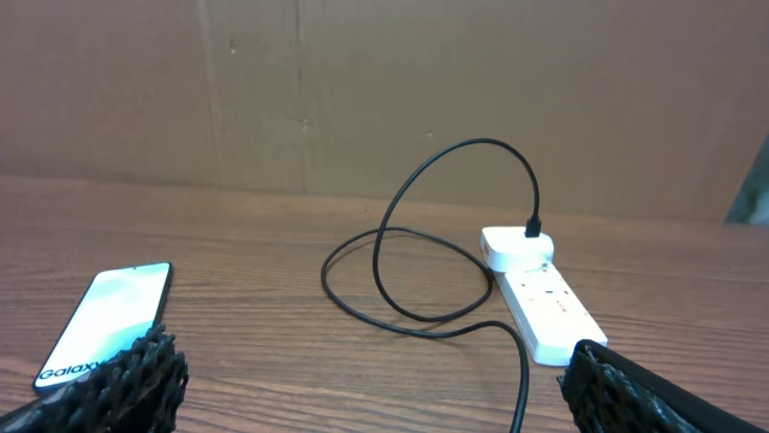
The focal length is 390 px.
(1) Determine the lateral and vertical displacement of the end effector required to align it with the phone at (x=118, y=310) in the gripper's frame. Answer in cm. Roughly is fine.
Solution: The in-plane displacement from the gripper axis to the phone at (x=118, y=310) amounts to 25 cm left and 16 cm down.
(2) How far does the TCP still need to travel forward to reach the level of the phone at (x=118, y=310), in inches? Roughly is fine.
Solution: Roughly 9 in ahead of the tips.
